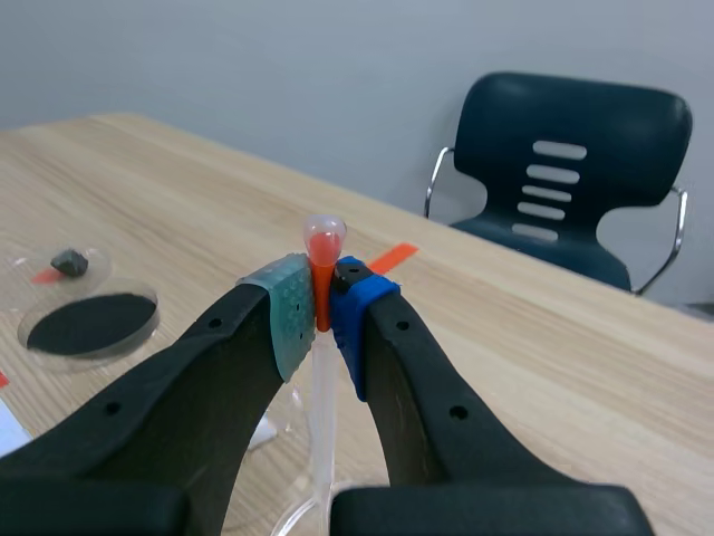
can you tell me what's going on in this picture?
a black gripper with teal and blue fingertip pads is holding a clear plastic dropper with some orange-red on it over a light wood table, with round clear dishes on the left and a dark chair behind.

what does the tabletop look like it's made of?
light wood or wood laminate

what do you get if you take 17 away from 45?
28

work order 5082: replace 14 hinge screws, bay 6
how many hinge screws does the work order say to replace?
14 hinge screws

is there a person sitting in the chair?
no, the chair is empty.

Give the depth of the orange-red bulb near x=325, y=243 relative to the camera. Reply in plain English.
It's about 11.8 centimeters away.

